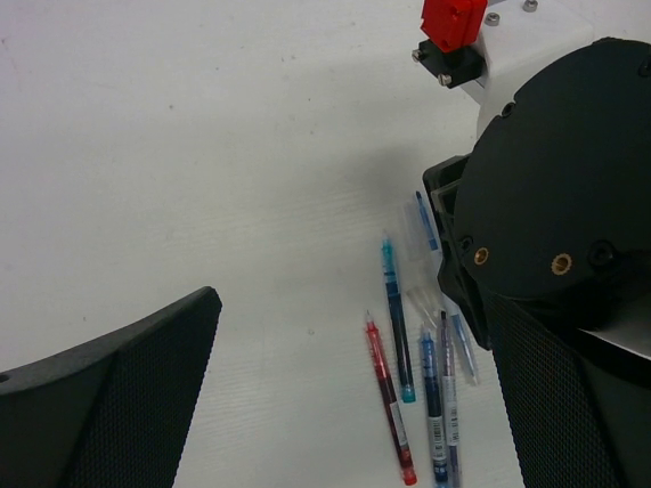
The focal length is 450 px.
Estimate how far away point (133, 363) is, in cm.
9.6
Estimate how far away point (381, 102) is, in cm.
33.1
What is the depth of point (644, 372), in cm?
7.7
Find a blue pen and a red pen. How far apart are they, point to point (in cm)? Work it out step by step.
Blue pen: pixel (389, 253), depth ~ 32.0 cm
Red pen: pixel (391, 405), depth ~ 31.0 cm
Offset across the image ~ 10.6 cm
Depth offset = 32.0 - 31.0 = 1.0 cm
Total distance = sqrt(offset across the image**2 + depth offset**2) = sqrt(10.6**2 + 1.0**2) = 10.6 cm
